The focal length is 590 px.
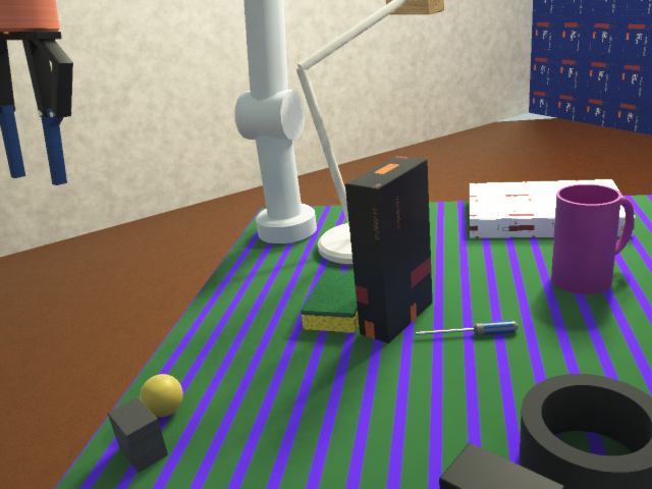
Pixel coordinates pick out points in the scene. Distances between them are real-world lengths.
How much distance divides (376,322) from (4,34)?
433mm

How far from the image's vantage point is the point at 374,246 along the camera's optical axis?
0.590 meters

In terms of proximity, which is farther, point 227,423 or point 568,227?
point 568,227

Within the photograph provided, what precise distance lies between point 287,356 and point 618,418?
1.053 feet

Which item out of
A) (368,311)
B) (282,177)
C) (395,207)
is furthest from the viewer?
(282,177)

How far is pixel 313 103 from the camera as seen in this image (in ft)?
2.428

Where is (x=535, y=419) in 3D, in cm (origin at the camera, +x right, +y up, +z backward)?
(15.8, -13.2, -44.4)

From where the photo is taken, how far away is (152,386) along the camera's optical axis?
54.8 centimetres

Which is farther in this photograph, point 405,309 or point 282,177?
point 282,177

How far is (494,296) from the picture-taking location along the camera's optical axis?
2.288ft

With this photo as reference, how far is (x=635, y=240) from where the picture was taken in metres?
0.787

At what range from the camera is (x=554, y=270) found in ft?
2.303

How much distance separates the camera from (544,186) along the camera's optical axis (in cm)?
91.7

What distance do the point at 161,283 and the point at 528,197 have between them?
229.8 centimetres

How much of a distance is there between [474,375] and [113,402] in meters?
1.804

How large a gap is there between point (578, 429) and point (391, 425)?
15.6 cm

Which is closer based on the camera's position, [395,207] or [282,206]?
[395,207]

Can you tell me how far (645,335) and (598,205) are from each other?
14.3 centimetres

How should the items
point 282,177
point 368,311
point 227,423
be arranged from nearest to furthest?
point 227,423, point 368,311, point 282,177

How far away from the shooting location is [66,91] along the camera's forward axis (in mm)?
473

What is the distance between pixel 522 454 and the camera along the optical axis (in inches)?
18.01

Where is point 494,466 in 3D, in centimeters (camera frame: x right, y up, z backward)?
(10.7, -14.1, -37.4)

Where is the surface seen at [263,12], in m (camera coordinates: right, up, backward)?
(-0.084, 0.312, -0.792)
